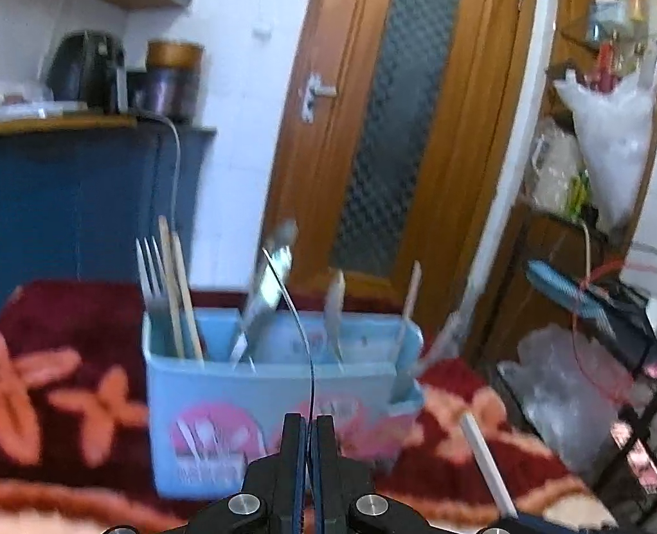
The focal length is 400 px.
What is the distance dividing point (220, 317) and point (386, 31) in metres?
1.41

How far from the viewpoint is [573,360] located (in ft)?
1.62

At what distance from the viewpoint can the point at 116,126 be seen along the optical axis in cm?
83.8

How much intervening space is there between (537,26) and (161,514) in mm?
1820

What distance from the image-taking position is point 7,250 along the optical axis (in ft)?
1.93

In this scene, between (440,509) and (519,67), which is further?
(519,67)

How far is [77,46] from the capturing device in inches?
34.18

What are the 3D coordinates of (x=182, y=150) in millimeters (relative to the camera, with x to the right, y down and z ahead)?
(-504, -425, 1298)

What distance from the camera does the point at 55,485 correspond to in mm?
185

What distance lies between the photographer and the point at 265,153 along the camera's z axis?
4.973 ft

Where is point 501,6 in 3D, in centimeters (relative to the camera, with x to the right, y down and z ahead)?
(68.3, -106.3, 122.2)

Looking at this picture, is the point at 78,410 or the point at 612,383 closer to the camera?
the point at 78,410

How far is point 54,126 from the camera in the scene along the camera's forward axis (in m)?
0.61

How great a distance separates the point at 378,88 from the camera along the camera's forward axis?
4.440ft

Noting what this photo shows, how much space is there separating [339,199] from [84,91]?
0.96 metres

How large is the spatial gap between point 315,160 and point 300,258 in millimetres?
385

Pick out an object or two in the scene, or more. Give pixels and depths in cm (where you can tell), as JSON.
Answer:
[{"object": "fork", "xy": [296, 320], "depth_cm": 26.8}, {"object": "white chopstick", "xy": [488, 461]}, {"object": "light blue utensil box", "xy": [257, 397], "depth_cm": 20.3}, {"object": "wooden door", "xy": [405, 95], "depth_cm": 136.3}]

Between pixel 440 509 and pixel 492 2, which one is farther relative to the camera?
pixel 492 2
